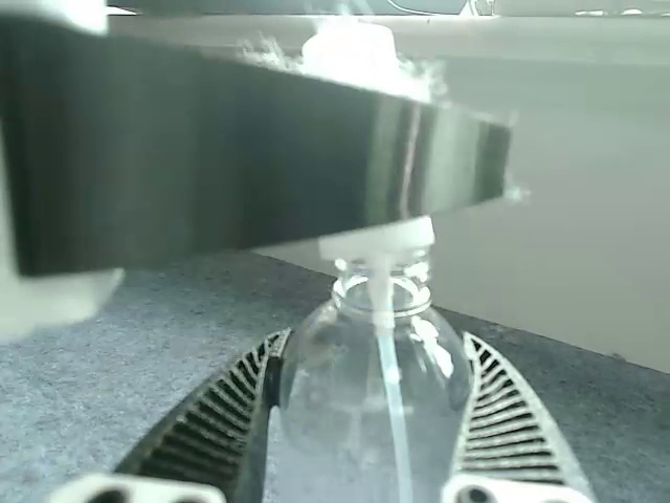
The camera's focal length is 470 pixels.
Input: Tell me if the bottle seen at <367, 403> is farther away than point <512, 193>.
Options: No | Yes
Output: No
Input: Tell me if point <53, 482> is farther away than point <511, 236>.
Options: No | Yes
Output: No
Input: Tell me if point <617, 59> is farther away than point <162, 451>.
Options: No | Yes
Output: Yes
Input: how far away is point <544, 174> from the camera in this shot
Options: 42 cm | 91 cm
Output: 42 cm
Input: What depth would a depth sensor at the camera report for point <531, 188>?
Options: 42 cm | 23 cm
Output: 42 cm
Input: How far apart are point <162, 451> and the bottle seen at <367, 403> in real space, point to point?
Options: 8 cm | 4 cm | 14 cm | 3 cm
Output: 4 cm
